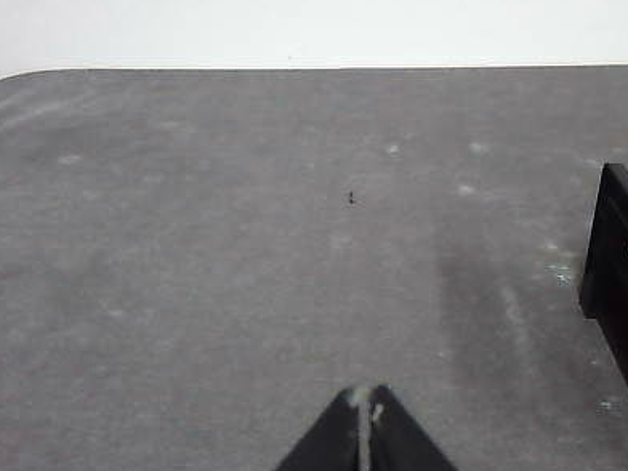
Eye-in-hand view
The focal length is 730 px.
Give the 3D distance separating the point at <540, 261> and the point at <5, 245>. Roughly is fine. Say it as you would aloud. three hundred ten millimetres
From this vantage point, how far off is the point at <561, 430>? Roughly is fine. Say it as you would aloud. two hundred eighty-nine millimetres
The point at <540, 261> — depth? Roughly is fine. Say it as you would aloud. three hundred ninety-eight millimetres
